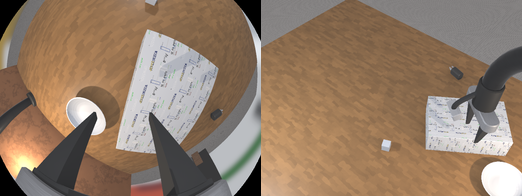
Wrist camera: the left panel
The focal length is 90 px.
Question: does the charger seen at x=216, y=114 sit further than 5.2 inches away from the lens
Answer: yes

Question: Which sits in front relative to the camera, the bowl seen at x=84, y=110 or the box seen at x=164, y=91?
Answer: the box

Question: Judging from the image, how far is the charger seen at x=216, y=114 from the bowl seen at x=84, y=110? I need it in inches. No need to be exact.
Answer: 18 inches

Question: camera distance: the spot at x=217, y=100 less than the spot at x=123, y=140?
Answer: no

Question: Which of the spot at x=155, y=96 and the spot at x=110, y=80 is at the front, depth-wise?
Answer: the spot at x=155, y=96

